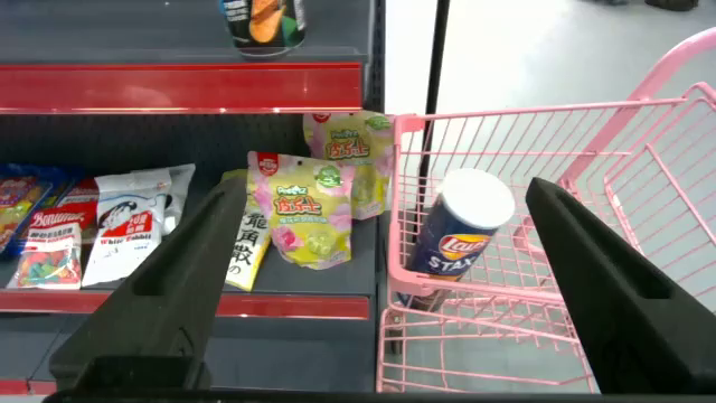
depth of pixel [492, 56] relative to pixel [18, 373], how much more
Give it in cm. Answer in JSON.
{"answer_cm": 137.5}
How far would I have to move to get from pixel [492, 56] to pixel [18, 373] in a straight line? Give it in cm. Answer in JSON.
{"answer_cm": 257.5}
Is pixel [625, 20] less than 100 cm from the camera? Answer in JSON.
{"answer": false}
